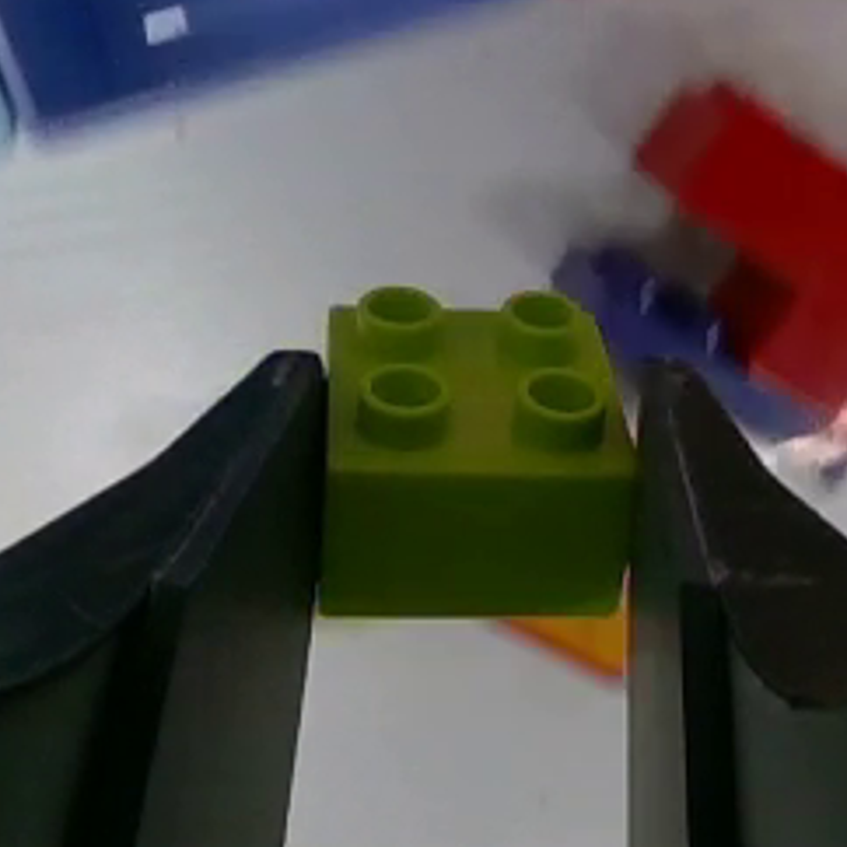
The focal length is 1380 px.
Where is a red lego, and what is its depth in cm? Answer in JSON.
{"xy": [841, 295], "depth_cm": 25.7}
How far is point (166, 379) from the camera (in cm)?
27.0
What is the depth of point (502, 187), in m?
0.27
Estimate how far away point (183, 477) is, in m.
0.11
